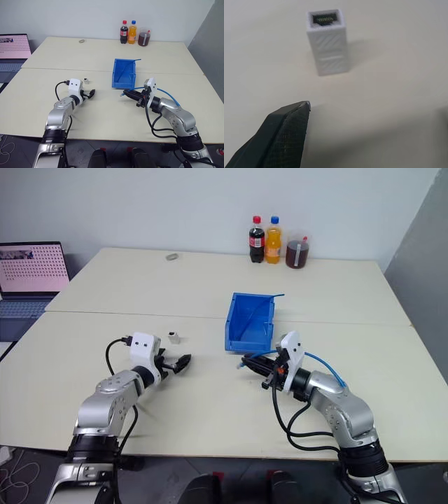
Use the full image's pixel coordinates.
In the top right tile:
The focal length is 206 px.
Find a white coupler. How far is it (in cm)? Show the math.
Position in the image: (327, 41)
Opposite edges: (324, 10), (331, 74)
Size in pixels = √((331 - 324)² + (74 - 10)²) = 64 px
Actual size ≈ 3.4 cm
Depth = focal length × actual size / size in pixels = 206 × 3.4 / 64 = 10.9 cm
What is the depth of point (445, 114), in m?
0.10
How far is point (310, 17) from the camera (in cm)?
10.0
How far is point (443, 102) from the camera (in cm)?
10.8
